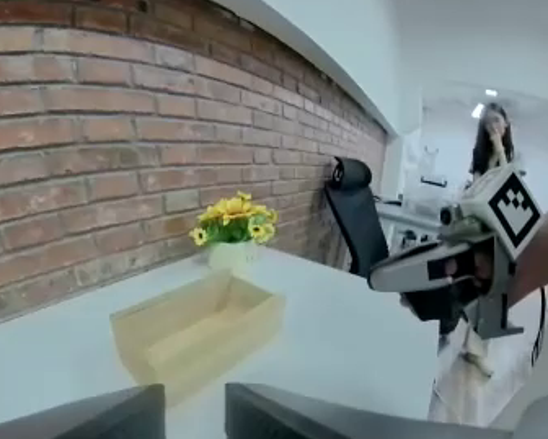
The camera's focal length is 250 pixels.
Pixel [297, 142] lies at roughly 107.5 cm from the camera.
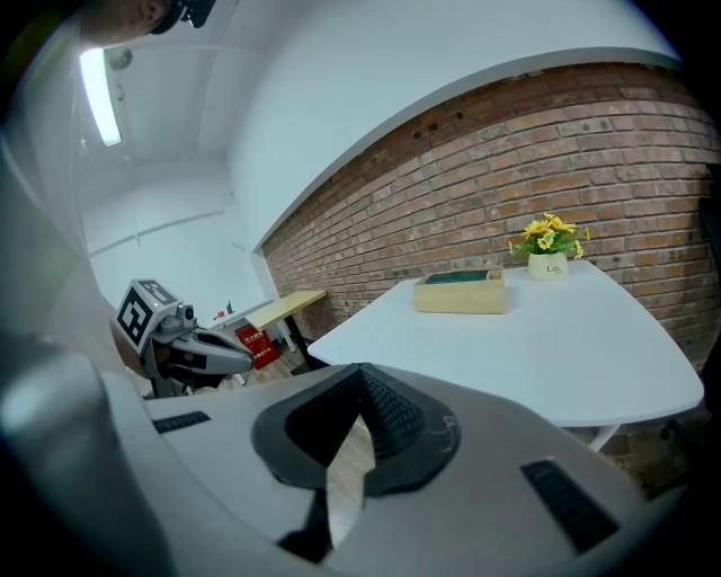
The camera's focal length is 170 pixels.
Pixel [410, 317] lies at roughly 46.4 cm from the camera.
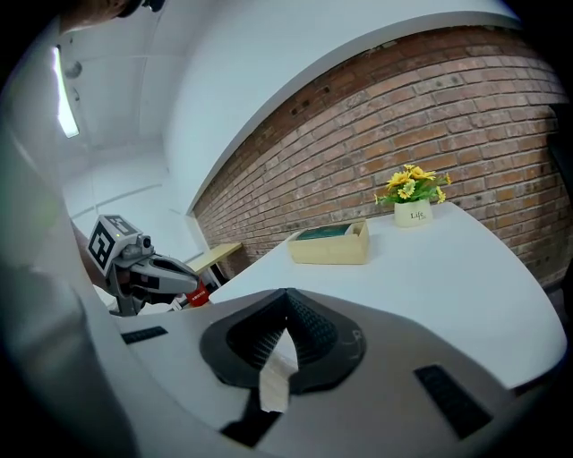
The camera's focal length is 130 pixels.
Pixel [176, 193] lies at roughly 200.4 cm from the camera.
